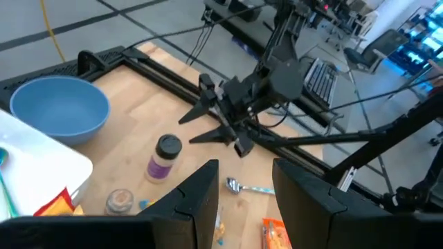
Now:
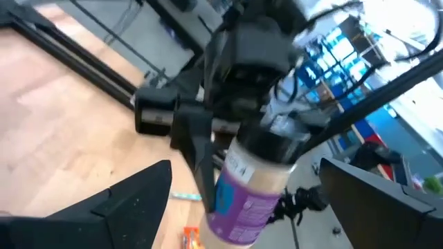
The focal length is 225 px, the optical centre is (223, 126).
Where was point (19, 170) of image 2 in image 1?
[132, 163]
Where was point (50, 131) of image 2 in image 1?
[150, 135]
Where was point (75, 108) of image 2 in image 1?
[166, 116]
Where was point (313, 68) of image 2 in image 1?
[417, 51]
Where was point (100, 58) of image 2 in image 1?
[181, 75]
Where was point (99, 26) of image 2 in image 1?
[183, 54]
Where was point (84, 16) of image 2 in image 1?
[171, 49]
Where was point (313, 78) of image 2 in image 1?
[419, 62]
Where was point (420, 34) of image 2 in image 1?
out of view
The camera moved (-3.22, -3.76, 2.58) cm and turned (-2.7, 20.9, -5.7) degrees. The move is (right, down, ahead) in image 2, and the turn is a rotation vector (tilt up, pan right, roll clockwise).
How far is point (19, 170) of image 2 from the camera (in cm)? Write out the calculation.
Same point in image 1: (132, 163)
Lens distortion: small
With the camera's turn undone = (132, 163) rotated by (2.7, -20.9, 5.7) degrees = (11, 144)
Parallax in y = 144 - 170 = -26 px
Pixels from centre = 144 - 126 = 18 px
Depth = (focal length · move down - pixels from centre · move ahead) / parallax = (225 · (-3.76) - 18 · 2.58) / (-26) = (-846 - 46.44) / (-26) = -892.44 / (-26) = 34.3 cm
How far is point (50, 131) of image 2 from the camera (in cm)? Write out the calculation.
Same point in image 1: (150, 135)
Lens distortion: small
With the camera's turn undone = (150, 135) rotated by (2.7, -20.9, 5.7) degrees = (42, 111)
Parallax in y = 111 - 131 = -20 px
Pixels from centre = 111 - 126 = -15 px
Depth = (focal length · move down - pixels from centre · move ahead) / parallax = (225 · (-3.76) - (-15) · 2.58) / (-20) = (-846 - (-38.7)) / (-20) = -807.3 / (-20) = 40.4 cm
